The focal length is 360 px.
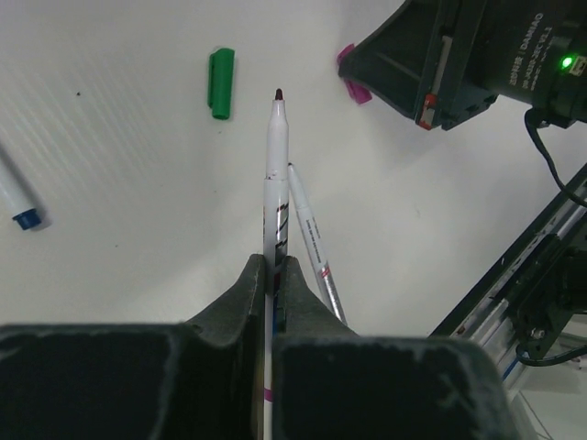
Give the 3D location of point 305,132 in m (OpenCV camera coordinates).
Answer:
(0.009, -0.062, 0.249)

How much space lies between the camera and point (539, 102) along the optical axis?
0.532 ft

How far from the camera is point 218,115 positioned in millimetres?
214

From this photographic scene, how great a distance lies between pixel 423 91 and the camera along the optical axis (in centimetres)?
19.5

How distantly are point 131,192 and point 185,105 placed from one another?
0.06 meters

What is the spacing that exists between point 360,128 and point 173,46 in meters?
0.14

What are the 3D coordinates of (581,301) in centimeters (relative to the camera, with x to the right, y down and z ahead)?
(29.2, 8.0, 35.9)

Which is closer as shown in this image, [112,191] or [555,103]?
[555,103]

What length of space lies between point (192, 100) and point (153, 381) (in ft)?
0.68

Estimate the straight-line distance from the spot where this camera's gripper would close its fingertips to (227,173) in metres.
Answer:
0.10

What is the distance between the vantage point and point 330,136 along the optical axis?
0.848 feet

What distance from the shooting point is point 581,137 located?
42.5 centimetres

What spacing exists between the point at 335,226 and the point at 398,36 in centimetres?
12.7

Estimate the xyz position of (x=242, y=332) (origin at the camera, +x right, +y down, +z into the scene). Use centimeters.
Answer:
(-1.0, 2.2, 7.3)

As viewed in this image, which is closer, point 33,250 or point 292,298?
point 292,298

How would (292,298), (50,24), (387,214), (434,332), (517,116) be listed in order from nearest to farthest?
1. (292,298)
2. (50,24)
3. (387,214)
4. (434,332)
5. (517,116)

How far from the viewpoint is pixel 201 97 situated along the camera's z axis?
0.709ft

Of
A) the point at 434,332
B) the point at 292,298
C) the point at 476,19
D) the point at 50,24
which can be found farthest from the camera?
the point at 434,332

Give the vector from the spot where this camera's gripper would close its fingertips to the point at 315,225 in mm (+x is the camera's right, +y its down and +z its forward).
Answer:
(15, -17, 102)

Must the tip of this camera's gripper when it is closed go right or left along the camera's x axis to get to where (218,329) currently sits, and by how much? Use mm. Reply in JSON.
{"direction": "left", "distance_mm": 17}

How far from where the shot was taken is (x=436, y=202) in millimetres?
308

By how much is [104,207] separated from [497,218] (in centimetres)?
33.9

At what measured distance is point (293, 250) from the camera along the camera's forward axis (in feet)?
0.80

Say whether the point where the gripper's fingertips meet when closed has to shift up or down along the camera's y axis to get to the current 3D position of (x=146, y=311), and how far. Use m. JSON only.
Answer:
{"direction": "down", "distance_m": 0.031}

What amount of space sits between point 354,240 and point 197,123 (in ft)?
0.45

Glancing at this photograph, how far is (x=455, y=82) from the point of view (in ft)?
0.58
